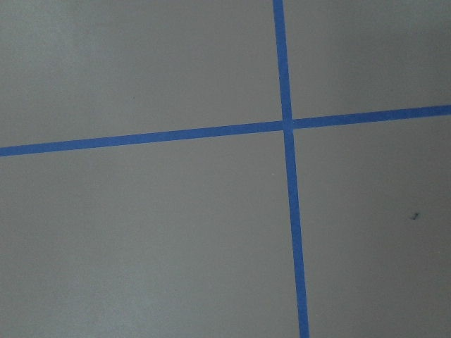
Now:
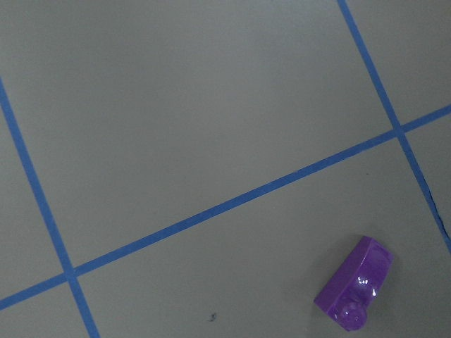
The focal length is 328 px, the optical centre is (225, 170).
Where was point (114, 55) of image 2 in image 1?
out of view
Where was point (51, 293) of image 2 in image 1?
[264, 137]
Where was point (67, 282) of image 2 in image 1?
[282, 131]
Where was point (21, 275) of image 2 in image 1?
[241, 110]
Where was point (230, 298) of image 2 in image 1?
[440, 202]
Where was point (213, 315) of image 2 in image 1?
[417, 214]
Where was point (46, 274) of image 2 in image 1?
[265, 118]
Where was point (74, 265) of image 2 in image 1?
[294, 117]
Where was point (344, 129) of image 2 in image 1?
out of view
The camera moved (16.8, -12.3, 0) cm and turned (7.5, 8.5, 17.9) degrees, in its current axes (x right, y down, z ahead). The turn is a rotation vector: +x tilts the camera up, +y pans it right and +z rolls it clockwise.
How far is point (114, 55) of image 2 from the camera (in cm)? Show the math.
Same point in image 1: out of view, so can't triangulate
Depth: about 36.8 cm
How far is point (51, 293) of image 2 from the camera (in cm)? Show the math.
Same point in image 1: (264, 137)
Lens distortion: small
Without the rotation = (264, 137) rotated by (-7.5, -8.5, -17.9) degrees = (211, 177)
Disparity in x = 211 - 51 = 160 px
Pixels from centre = 211 - 225 = -14 px
Depth = (focal length * move right - pixels from centre * move ahead) / disparity = (328 * 16.8 - (-14) * 0) / 160 = (5510.4 - 0) / 160 = 5510.4 / 160 = 34.4 cm
